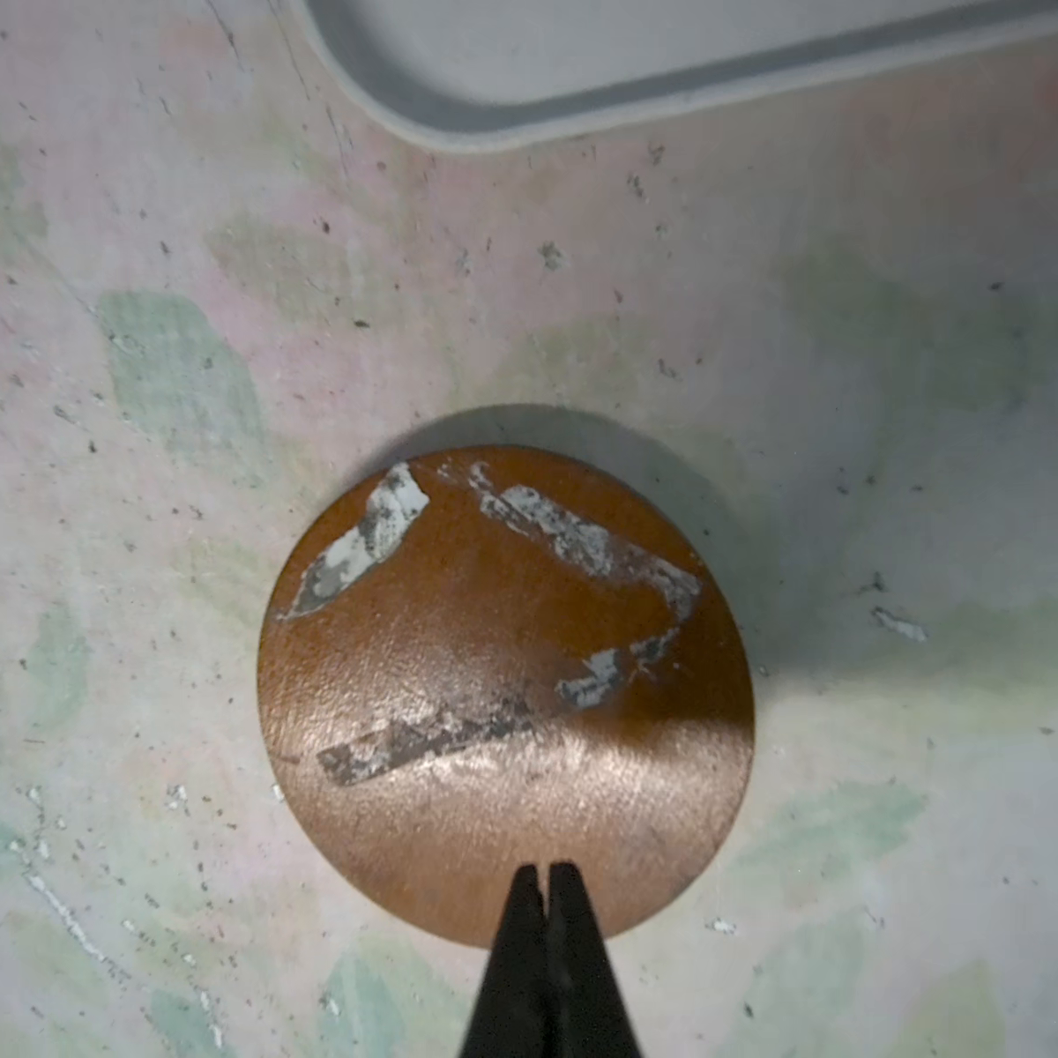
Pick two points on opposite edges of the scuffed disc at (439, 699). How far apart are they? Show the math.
True size: about 10.6 cm
Edge pixels: (261, 716), (747, 672)
Size in pixels = sqrt((747 - 261)^2 + (716 - 672)^2) = 488 px
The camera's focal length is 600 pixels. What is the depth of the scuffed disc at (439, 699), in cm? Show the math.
Distance = focal length * true size / size in pixels = 600 * 10.6 / 488 = 13.0 cm
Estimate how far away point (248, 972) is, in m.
0.168
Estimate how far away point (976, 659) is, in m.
0.121
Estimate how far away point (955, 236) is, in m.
0.107
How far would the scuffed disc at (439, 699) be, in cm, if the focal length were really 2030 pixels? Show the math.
Distance = focal length * true size / size in pixels = 2030 * 10.6 / 488 = 44.1 cm
